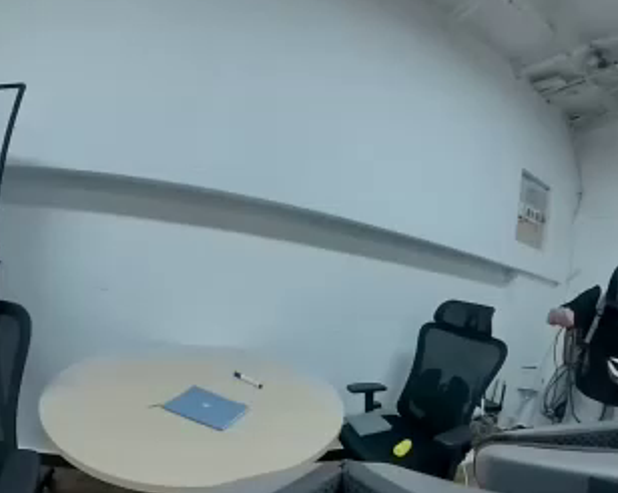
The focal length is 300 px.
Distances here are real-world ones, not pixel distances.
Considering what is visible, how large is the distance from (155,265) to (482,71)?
2.509 meters

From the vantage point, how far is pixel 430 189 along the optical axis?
1.780 metres

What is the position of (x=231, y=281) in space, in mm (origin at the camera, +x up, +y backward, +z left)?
(-171, -1537, 396)

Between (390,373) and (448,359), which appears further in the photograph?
(390,373)

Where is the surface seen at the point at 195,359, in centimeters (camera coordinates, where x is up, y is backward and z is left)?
(-47.9, -123.8, 50.9)

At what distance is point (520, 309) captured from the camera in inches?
87.98

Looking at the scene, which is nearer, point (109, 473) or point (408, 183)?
point (109, 473)

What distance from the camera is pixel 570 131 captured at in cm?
243.6

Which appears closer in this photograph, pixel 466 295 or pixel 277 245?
pixel 277 245

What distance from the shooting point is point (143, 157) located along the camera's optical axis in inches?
50.55

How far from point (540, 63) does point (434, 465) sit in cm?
303.0

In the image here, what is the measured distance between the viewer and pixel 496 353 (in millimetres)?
1252

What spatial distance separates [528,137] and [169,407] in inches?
116.63

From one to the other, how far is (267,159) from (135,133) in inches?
23.70

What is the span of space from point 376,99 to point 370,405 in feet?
5.772

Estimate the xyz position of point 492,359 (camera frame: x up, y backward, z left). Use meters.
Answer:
(-0.529, -1.255, -0.907)

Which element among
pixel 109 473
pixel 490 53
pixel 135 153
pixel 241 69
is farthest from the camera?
pixel 490 53

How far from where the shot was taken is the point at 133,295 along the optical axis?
1.384 metres

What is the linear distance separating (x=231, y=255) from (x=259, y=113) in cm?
70.2

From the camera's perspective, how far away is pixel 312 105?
1.545m

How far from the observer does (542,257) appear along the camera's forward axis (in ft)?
7.208

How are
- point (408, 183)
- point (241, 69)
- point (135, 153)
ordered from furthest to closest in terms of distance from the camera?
point (408, 183) > point (241, 69) > point (135, 153)

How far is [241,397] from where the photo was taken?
931 millimetres
